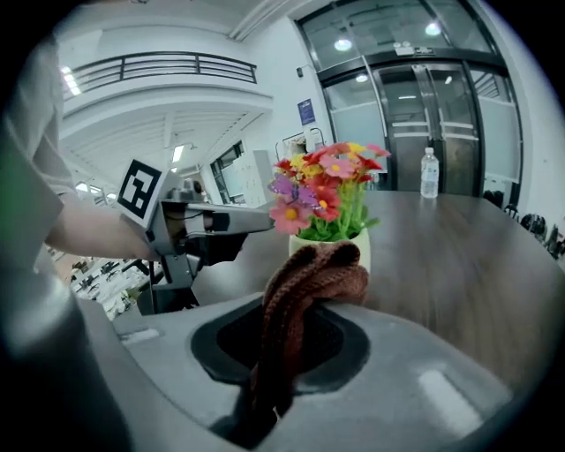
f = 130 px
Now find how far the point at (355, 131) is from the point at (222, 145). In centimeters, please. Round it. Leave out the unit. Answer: 414
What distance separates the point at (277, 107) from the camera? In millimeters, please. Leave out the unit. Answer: 2232
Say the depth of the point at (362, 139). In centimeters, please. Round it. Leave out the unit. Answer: 193
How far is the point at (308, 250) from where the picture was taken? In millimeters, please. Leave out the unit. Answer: 79
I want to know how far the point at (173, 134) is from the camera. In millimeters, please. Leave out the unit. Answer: 2239
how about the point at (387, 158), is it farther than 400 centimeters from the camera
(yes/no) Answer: no
